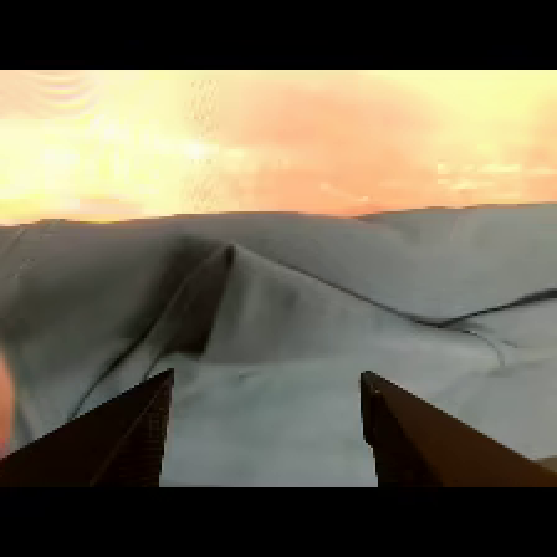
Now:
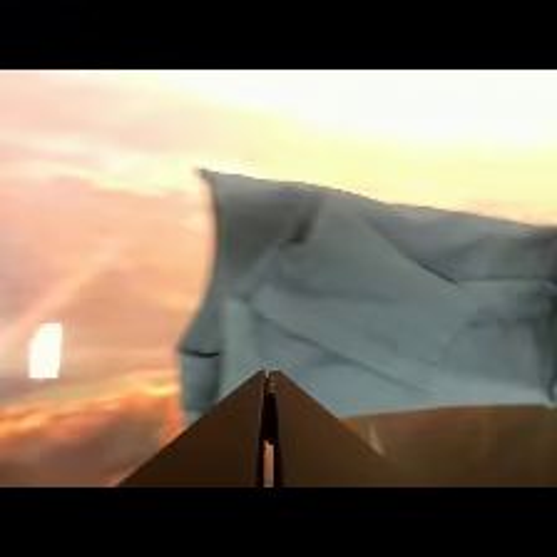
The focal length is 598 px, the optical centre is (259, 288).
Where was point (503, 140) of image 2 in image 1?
out of view
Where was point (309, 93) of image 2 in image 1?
out of view
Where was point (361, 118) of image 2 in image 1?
out of view
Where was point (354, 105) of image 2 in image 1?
out of view
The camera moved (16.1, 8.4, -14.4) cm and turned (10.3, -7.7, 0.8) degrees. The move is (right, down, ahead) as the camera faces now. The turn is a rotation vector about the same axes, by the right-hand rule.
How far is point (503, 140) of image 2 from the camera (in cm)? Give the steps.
Same point in image 1: out of view, so can't triangulate
Estimated depth ~ 51.2 cm
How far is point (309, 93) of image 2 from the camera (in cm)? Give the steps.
Same point in image 1: out of view, so can't triangulate
Estimated depth ~ 44.6 cm
